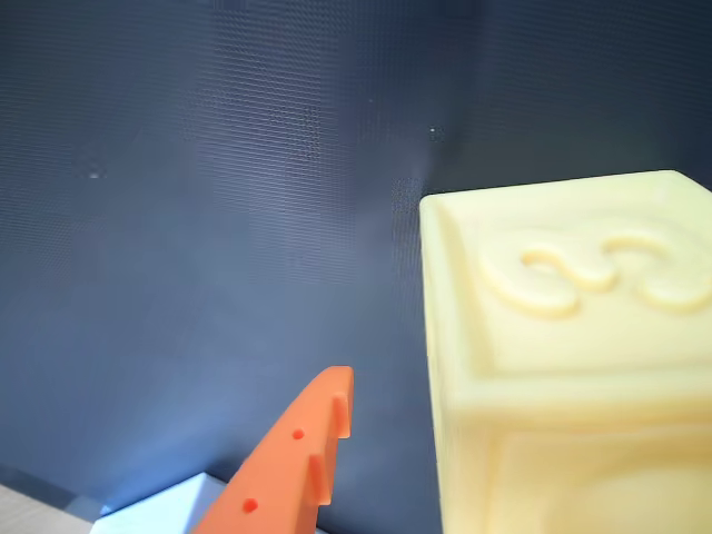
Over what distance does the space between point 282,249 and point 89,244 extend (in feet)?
0.287

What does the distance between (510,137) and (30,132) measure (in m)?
0.180

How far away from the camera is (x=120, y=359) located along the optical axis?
213 millimetres

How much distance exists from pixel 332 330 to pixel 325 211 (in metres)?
0.064

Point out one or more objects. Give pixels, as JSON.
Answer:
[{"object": "yellow block", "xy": [567, 368]}]

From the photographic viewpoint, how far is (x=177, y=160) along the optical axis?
0.490ft

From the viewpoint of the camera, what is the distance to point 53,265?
0.182 meters

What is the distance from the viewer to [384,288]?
0.572 feet

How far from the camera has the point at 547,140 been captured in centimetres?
13.5

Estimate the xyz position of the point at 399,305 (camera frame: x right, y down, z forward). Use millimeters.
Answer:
(21, 15, 179)

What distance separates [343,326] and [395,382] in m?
0.046

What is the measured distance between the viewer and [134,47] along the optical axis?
12.9 centimetres

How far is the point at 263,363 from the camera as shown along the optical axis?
0.207m

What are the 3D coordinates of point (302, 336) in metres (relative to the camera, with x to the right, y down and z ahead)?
(-0.026, 0.032, 0.194)

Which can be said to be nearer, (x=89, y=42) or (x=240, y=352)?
(x=89, y=42)

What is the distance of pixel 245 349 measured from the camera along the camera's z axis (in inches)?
7.94
